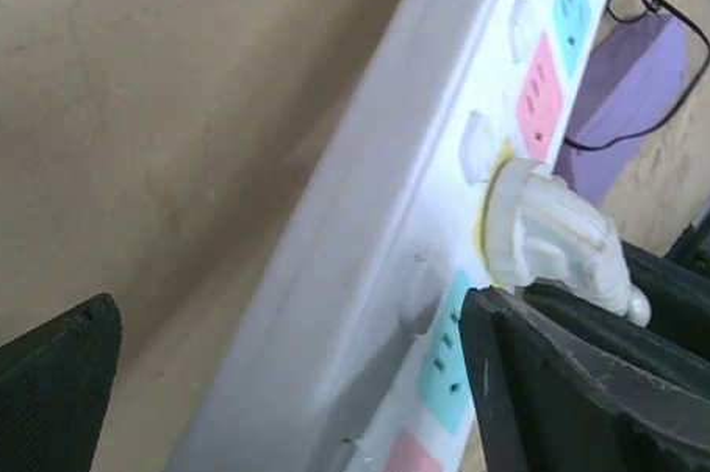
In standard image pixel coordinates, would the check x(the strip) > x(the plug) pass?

no

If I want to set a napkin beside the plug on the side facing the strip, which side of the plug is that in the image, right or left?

left

